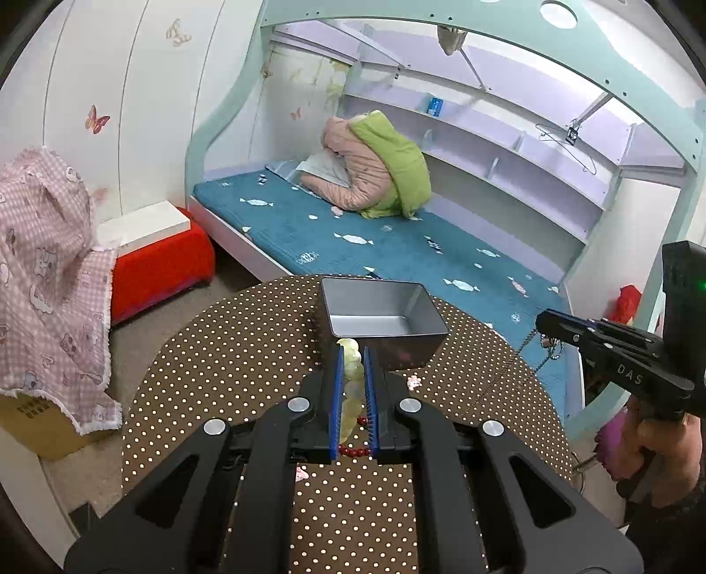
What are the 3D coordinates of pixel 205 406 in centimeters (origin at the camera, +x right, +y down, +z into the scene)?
(-14.6, 12.2, 22.0)

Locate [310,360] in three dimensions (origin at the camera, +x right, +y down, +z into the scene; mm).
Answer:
(-49, 89, 306)

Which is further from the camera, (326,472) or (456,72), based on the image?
(456,72)

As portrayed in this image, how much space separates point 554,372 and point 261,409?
100.0 cm

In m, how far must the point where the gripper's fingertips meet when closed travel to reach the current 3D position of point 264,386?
0.177

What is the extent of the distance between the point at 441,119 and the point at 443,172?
361 millimetres

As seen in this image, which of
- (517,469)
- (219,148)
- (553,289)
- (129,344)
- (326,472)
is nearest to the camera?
(517,469)

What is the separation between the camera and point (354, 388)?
0.116 m

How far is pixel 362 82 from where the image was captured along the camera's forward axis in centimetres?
158.7

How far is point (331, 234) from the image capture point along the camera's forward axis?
1.149 m

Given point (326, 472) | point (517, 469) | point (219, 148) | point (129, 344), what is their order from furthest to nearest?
point (219, 148)
point (129, 344)
point (326, 472)
point (517, 469)

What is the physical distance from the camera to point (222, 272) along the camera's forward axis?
1.379 meters

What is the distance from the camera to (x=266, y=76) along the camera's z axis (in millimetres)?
1128

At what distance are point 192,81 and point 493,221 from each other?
187.2cm

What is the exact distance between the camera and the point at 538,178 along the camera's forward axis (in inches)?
47.91

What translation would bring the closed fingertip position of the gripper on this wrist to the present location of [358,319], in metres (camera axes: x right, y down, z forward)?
(0.007, 0.014, 0.247)

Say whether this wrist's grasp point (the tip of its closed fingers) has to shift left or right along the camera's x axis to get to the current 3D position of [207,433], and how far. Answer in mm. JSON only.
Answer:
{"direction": "left", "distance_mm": 38}

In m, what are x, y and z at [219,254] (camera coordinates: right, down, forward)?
(-0.784, -0.174, 1.448)

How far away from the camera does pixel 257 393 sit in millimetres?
252

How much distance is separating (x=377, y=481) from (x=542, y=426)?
26.8 centimetres

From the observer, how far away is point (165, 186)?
3.515 feet

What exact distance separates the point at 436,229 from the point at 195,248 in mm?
1296

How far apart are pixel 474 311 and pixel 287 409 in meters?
1.023

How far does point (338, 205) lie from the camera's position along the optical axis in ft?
4.506

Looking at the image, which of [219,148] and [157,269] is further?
[219,148]

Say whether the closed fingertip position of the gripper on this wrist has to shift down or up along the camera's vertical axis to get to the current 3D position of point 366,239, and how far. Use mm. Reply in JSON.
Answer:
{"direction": "up", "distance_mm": 229}

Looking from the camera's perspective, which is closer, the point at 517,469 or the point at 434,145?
the point at 517,469
